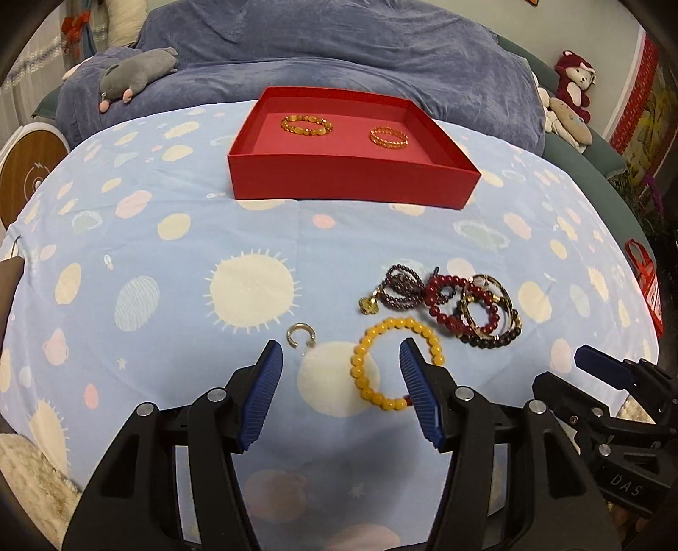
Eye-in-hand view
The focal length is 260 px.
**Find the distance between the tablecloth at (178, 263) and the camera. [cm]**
Approximately 17.8 cm.

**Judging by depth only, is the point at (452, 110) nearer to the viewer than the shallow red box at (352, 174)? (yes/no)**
no

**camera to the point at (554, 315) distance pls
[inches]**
Close to 7.7 in.

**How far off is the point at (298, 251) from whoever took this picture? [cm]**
The camera is 19.9 cm from the point at (298, 251).

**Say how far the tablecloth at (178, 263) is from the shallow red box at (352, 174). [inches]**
About 6.4 in.

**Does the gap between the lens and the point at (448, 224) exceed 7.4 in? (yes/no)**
yes

